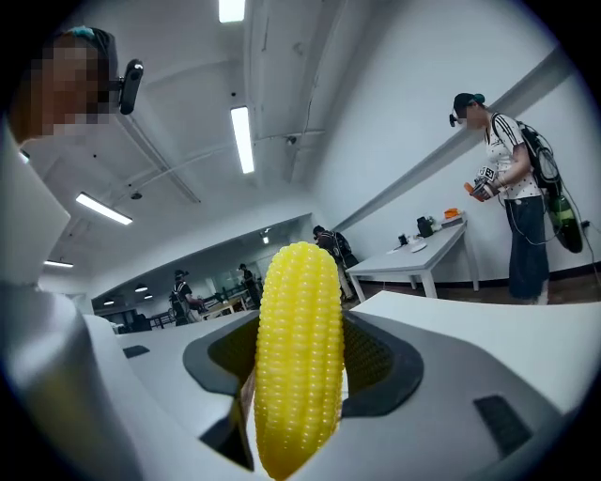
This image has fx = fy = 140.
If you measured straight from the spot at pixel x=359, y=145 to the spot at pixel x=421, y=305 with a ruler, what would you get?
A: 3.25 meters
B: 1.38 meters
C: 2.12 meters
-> C
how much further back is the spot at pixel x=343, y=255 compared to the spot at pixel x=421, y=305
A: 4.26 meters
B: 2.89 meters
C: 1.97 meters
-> C
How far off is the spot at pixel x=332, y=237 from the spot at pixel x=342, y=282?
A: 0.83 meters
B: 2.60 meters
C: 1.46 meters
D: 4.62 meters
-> A
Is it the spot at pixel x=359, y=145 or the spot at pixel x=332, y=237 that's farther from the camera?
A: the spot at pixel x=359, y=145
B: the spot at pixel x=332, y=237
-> B
